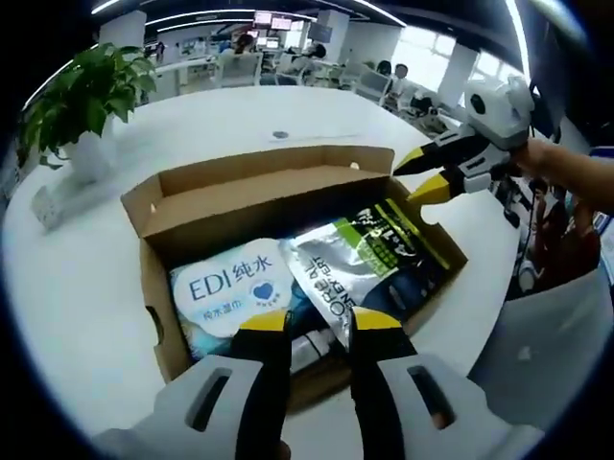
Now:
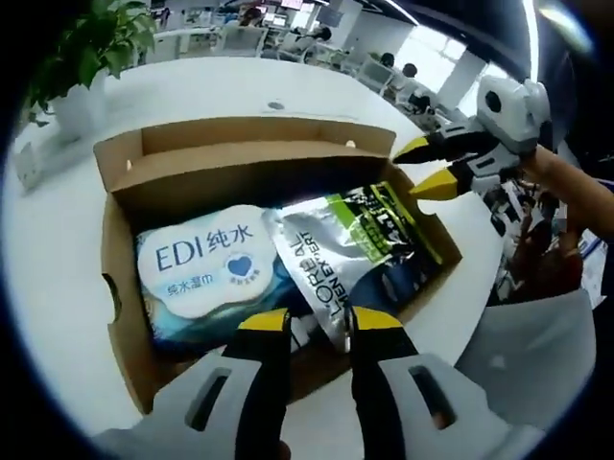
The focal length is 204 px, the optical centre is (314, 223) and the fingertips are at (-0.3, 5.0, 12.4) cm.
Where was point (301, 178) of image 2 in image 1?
[312, 206]
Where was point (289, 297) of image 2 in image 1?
[307, 314]
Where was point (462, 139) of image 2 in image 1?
[456, 145]
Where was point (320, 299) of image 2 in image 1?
[334, 313]
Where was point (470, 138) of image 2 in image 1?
[463, 143]
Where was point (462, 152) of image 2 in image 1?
[458, 158]
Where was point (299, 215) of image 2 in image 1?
[312, 242]
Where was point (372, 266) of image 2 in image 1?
[380, 280]
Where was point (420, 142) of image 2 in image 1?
[416, 153]
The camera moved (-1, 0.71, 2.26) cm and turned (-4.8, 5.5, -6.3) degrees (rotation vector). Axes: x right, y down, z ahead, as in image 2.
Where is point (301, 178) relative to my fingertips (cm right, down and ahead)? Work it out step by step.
Match in image 1: (312, 206)
Lens distortion: small
Corrected for the turn = (312, 206) rotated by (4.8, -5.5, 6.3) degrees = (295, 187)
Parallax in y = 187 - 178 = 9 px, too small to triangulate
Estimated depth ≈ 18.9 cm
Right of the camera = (x - centre x) × depth / focal length = (301 - 314) × 18.9 / 204 = -1.2 cm
Down from the camera = (y - centre y) × depth / focal length = (178 - 223) × 18.9 / 204 = -4.2 cm
Offset = (right, down, depth) - fingertips = (-1.2, -4.2, 18.9) - (-0.3, 5.0, 12.4) = (-0.9, -9.2, 6.5) cm
Would closing now pinch that exact spot? no
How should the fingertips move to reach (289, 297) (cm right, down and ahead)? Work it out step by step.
Match in image 1: (307, 314)
Lens distortion: small
Corrected for the turn = (307, 314) rotated by (4.8, -5.5, 6.3) degrees = (279, 293)
Parallax in x = 279 - 289 = -10 px
Pixels from centre = 279 - 314 = -35 px
Depth = (focal length × move right - pixels from centre × move ahead) / parallax = (204 × (-1) - (-35) × 2.26) / (-10) = (-204 - (-79.1)) / (-10) = -124.9 / (-10) = 12.5 cm
Right of the camera ≈ -1.7 cm
Down from the camera ≈ 4.8 cm
Offset = (right, down, depth) - fingertips = (-1.7, 4.8, 12.5) - (-0.3, 5.0, 12.4) = (-1.4, -0.2, 0.1) cm
Would closing now pinch that exact spot? yes
